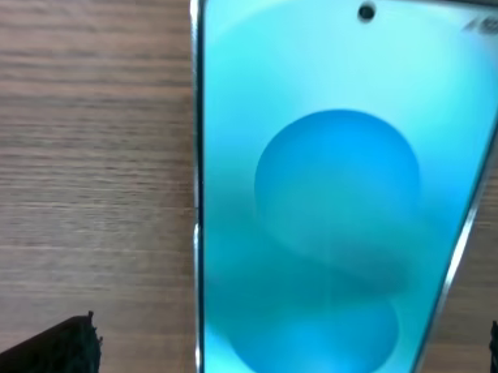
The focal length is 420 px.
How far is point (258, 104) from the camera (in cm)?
9.8
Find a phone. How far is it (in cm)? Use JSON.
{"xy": [359, 74], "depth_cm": 9.5}
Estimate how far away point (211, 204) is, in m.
0.109
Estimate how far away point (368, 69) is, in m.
0.094
